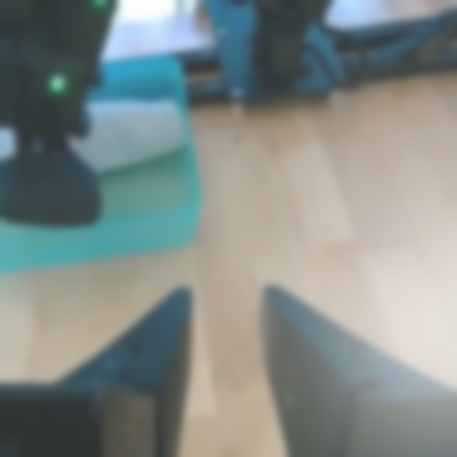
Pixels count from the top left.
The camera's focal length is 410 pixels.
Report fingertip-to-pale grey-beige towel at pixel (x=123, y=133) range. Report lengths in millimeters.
290 mm from the fingertips.
